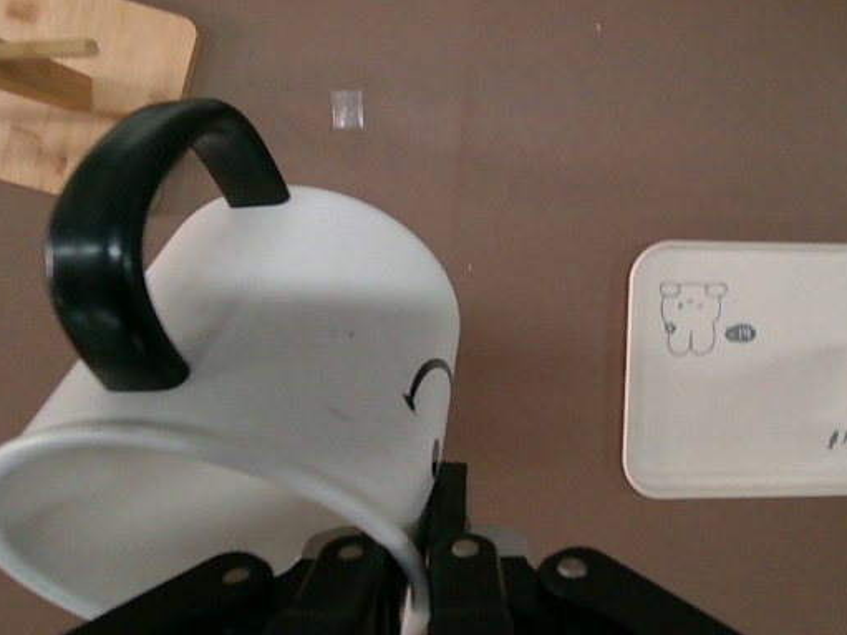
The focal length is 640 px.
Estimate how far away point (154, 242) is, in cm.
51.2
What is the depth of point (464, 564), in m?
0.112
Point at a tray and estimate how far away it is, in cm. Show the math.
Pixel: (746, 332)
Edge pixels: (795, 495), (799, 245)
Size in the image = √((799 − 795)² + (495 − 245)²) = 250 px
Physical size ≈ 21.9 cm
Distance from the camera = focal length × physical size / size in the image = 640 × 21.9 / 250 = 56.1 cm
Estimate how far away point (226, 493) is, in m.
0.172
